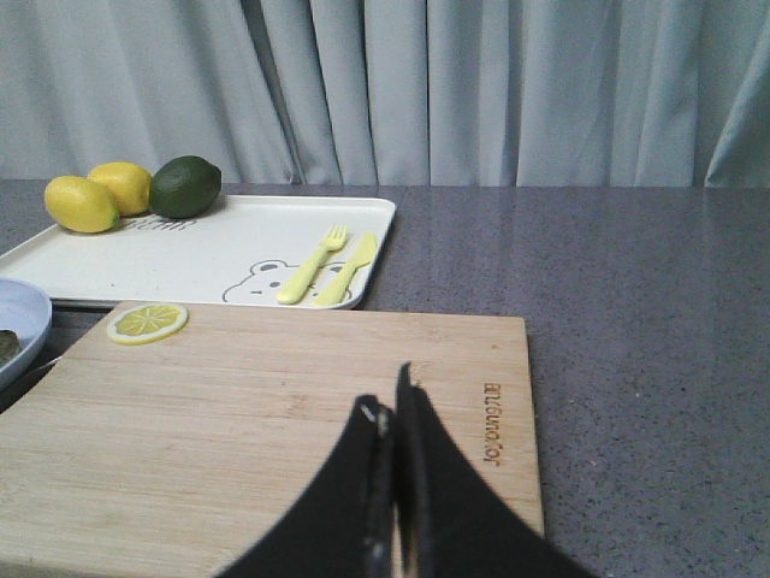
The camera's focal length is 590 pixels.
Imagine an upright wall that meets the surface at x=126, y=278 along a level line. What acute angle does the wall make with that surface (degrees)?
90

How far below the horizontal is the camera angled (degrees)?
28

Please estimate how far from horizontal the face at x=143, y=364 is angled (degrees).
0

